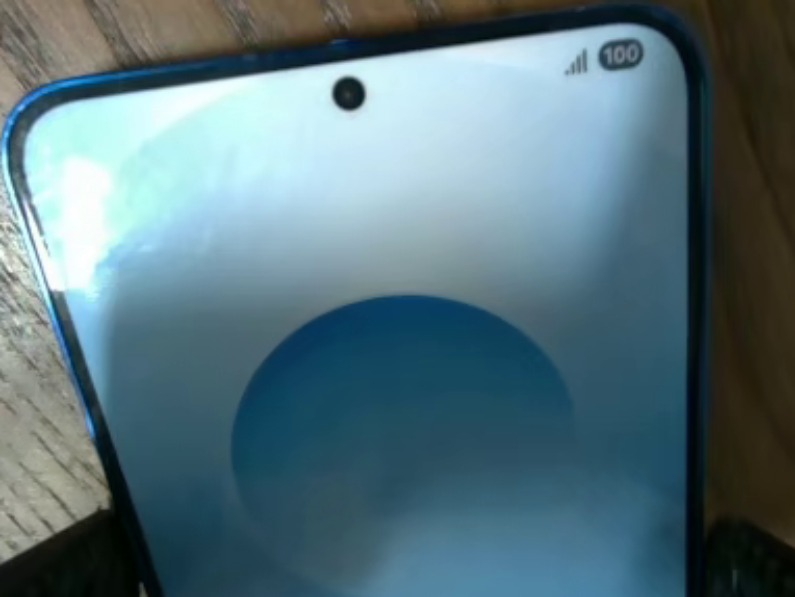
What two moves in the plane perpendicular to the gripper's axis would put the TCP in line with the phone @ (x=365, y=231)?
0.2 in left; 1.8 in up
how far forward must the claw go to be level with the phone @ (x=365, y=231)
0.2 in
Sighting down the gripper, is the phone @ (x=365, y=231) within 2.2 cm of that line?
No
